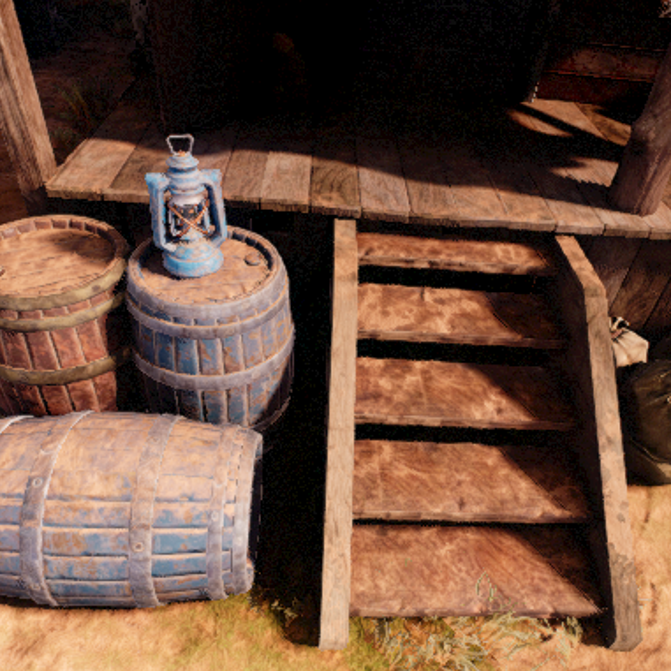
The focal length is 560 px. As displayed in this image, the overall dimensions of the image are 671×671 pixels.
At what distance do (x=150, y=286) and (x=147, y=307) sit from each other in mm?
103

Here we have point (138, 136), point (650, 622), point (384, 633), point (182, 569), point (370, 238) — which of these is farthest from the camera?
point (138, 136)

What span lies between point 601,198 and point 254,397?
2.21 meters

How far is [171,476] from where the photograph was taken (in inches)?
76.2

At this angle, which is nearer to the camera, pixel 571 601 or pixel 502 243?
pixel 571 601

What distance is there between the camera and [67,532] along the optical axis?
1.85 meters

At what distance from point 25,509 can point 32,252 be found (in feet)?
3.40

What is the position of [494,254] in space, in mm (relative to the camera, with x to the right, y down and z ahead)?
(816, -409, 2866)

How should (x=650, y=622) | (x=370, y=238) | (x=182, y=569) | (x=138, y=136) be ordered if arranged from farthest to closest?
(x=138, y=136)
(x=370, y=238)
(x=650, y=622)
(x=182, y=569)

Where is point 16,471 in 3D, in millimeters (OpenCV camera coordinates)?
(-1061, 458, 1918)

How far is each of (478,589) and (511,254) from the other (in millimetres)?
1624

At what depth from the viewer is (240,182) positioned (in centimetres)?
291

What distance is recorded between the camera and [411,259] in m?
2.80

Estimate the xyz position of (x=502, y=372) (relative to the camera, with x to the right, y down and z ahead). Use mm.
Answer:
(827, 186, 2728)

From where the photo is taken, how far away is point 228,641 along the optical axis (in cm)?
209

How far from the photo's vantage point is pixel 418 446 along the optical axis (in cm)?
254

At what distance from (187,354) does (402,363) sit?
1042 millimetres

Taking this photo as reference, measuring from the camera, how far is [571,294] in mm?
2671

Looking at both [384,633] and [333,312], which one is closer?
[384,633]

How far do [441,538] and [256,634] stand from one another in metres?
0.84

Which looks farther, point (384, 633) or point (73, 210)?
point (73, 210)

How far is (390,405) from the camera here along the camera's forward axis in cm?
250

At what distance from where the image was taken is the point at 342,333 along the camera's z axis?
7.91 feet
